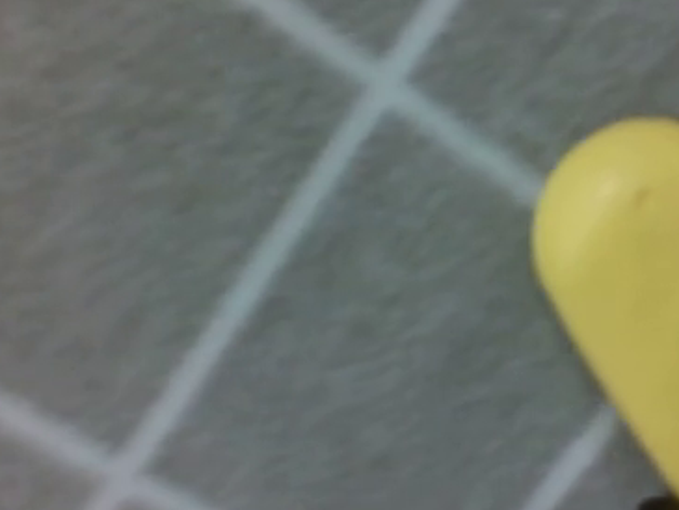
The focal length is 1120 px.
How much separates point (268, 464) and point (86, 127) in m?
0.038

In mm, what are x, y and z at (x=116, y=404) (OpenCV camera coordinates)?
(-22, 15, 112)

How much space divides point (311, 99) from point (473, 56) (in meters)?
0.016

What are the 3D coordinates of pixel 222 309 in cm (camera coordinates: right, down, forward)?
(-1.2, 0.5, 11.2)

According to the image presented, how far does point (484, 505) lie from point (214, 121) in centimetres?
4.9

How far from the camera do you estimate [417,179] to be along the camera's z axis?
111 millimetres

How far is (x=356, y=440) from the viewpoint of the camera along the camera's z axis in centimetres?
11.6

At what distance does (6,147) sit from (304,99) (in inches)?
1.10

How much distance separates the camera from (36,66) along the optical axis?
105 millimetres

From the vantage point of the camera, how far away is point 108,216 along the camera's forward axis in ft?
0.356

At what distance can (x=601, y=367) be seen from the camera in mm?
110

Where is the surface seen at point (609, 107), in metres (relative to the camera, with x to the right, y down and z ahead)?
(0.027, -0.015, 0.112)

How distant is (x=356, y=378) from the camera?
0.115 m

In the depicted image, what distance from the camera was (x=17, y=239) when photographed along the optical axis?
108mm

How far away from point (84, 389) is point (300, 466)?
0.023 metres

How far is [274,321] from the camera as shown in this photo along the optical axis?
11.2 centimetres

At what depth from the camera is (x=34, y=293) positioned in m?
0.109
